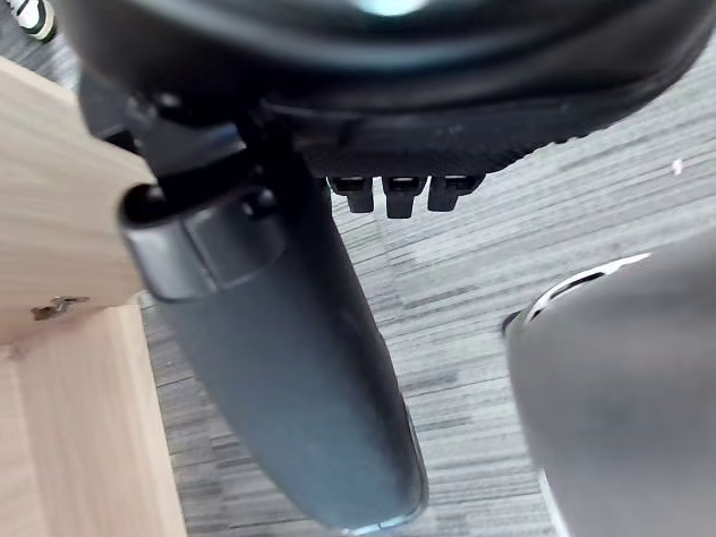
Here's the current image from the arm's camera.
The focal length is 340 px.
Identify the one closer to the camera: the surface at 112,244 or the surface at 109,374.
1: the surface at 109,374
2: the surface at 112,244
-> 2
Determine the distance from the surface at 94,339 to the surface at 56,116.
1: 121.5 centimetres
2: 246.0 centimetres
3: 498.0 centimetres
4: 60.0 centimetres
-> 4
What's the 3D distance the surface at 224,281 to the surface at 173,436?
1: 56.8 centimetres
2: 89.1 centimetres
-> 2
What is the depth value of the surface at 173,436?
1: 76.1 centimetres
2: 162.9 centimetres
-> 1
